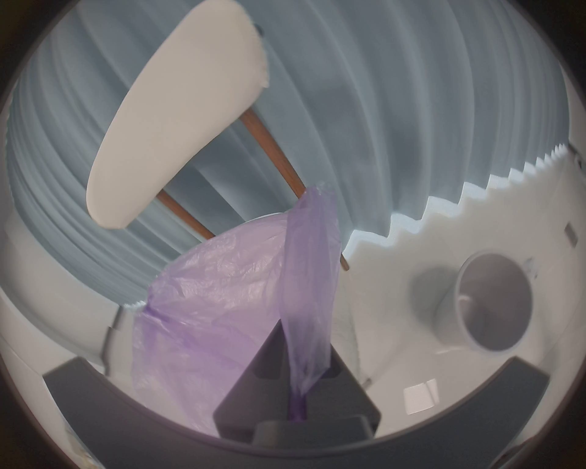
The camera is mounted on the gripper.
Operator: I'd like to know the distance between the surface at [238, 197] and the surface at [395, 212].
Options: 590 mm | 278 mm
Robot: 590 mm
Operator: how far away is the surface at [238, 197] from the camera in this shot
Options: 173 mm | 266 mm | 409 mm
Robot: 409 mm
Operator: How far is the surface at [346, 321] from where the picture was taken?
Options: 221 mm | 499 mm | 332 mm | 750 mm
Robot: 499 mm
Operator: Which is the far one, the surface at [395, 212] or the surface at [340, 161]?
Options: the surface at [395, 212] | the surface at [340, 161]
Robot: the surface at [395, 212]
Operator: The surface at [434, 210] or the surface at [425, 176], farther from camera?
Options: the surface at [434, 210] | the surface at [425, 176]
Robot: the surface at [434, 210]
